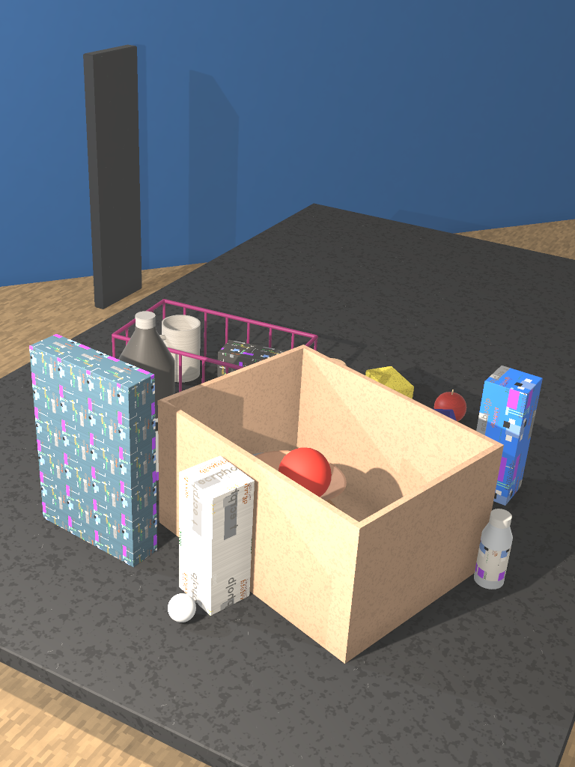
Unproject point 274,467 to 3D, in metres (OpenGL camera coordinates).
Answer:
(-0.020, -0.127, -1.478)

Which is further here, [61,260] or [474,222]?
[474,222]

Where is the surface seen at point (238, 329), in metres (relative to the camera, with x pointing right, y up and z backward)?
(-0.109, 0.121, -2.155)

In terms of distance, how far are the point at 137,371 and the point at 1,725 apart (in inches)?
42.36

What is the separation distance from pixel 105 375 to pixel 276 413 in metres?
0.38

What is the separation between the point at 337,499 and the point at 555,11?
12.141 feet

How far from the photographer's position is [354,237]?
2.72 metres

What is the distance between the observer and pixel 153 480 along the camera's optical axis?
54.82 inches

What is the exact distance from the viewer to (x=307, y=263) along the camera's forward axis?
8.295ft

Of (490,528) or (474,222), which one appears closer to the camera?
(490,528)

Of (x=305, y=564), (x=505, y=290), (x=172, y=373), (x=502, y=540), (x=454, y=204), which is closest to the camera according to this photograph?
(x=305, y=564)

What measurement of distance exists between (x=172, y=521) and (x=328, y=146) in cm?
314.3

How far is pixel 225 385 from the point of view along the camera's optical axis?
4.901 ft

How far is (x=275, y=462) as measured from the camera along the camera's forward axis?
1.48 m

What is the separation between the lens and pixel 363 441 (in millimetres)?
1554

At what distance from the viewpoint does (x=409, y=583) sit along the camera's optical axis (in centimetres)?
131.6

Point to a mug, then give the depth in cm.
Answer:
(183, 340), 188.2 cm

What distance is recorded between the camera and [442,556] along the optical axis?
4.443ft

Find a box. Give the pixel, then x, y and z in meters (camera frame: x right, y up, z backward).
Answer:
(96, 446), at (-0.270, -0.089, -1.367)
